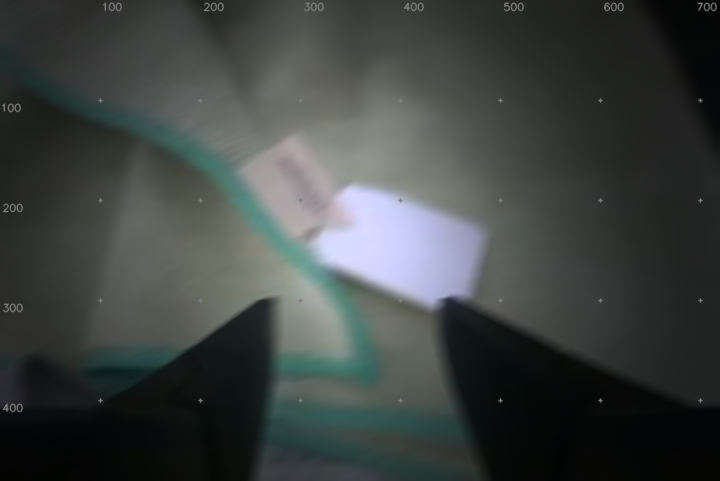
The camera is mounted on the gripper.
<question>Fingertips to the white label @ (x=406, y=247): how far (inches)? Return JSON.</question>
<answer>{"value_in": 1.7}</answer>
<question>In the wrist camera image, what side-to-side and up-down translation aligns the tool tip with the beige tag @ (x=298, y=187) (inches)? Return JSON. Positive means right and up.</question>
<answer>{"right_in": -0.7, "up_in": 0.9}</answer>
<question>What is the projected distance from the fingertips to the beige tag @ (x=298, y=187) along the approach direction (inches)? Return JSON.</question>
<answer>{"value_in": 2.1}</answer>
